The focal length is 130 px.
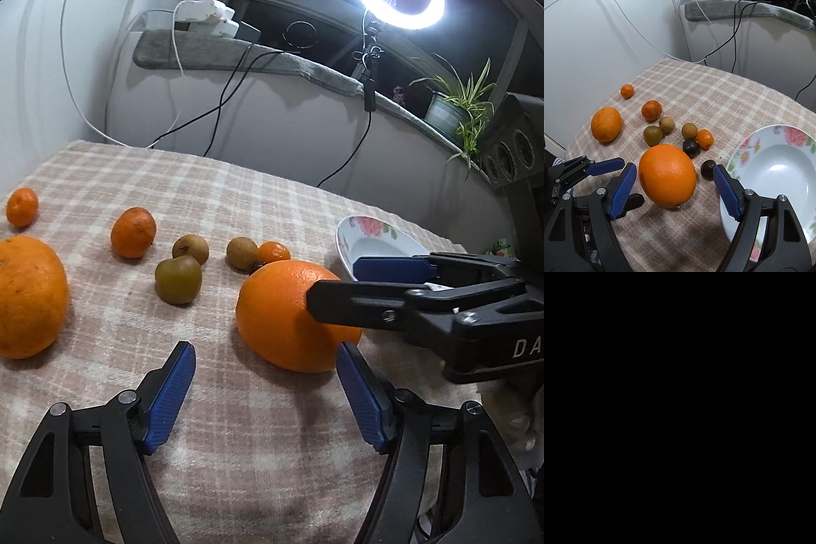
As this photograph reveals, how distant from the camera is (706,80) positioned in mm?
280

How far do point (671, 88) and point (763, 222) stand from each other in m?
0.315

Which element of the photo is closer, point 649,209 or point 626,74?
point 649,209

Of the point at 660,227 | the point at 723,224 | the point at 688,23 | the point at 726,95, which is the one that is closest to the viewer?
the point at 723,224

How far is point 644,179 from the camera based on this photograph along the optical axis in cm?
12.6

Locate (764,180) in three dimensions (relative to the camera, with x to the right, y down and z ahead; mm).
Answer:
(113, 60, 136)

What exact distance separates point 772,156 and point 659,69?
38.4cm

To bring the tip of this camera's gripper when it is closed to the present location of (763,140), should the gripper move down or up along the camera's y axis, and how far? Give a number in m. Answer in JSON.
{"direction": "up", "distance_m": 0.025}

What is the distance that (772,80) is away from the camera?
1.050 feet

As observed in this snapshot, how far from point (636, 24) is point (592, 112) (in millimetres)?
322

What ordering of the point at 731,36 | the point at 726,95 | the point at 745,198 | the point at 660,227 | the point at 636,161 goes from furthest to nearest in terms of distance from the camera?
the point at 731,36
the point at 726,95
the point at 636,161
the point at 660,227
the point at 745,198

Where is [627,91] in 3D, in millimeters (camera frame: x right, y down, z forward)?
(-136, -118, 305)

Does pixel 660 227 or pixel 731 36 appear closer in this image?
pixel 660 227

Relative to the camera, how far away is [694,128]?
194 millimetres

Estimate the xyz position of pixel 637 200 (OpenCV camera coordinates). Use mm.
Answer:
(-41, 64, 111)

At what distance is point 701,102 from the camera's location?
0.805 ft

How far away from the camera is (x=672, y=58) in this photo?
456 mm

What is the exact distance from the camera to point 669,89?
0.291 m

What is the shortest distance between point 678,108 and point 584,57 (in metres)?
0.302

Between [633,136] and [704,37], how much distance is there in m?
0.440

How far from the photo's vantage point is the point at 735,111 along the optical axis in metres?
0.215

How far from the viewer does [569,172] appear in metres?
0.120

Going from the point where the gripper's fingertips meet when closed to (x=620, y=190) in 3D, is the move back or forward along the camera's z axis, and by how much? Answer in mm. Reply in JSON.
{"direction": "back", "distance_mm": 53}

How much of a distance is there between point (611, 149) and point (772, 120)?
1.013 feet

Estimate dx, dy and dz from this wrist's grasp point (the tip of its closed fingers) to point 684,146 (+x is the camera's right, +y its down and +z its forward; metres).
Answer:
(0.012, -0.017, 0.052)

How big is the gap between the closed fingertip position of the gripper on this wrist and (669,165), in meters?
0.008
